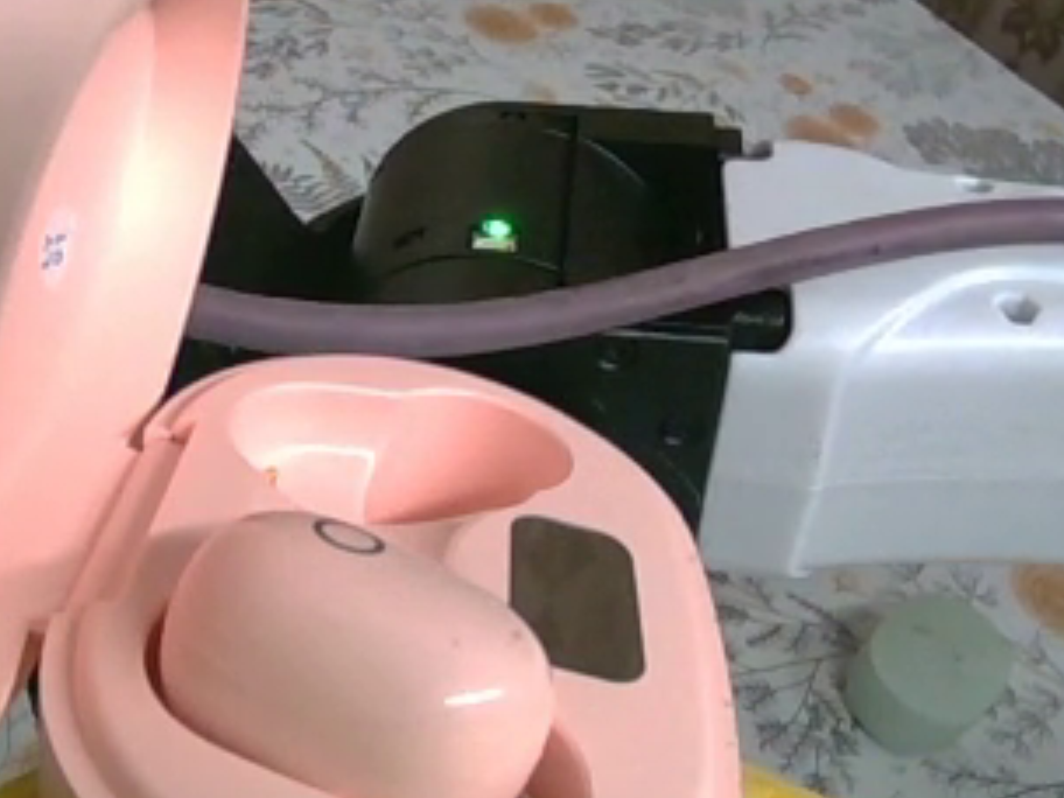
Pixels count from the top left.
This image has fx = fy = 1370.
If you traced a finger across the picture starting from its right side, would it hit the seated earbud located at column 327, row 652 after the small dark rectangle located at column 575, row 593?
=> yes
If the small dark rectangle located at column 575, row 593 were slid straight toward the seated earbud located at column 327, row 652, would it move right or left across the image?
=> left
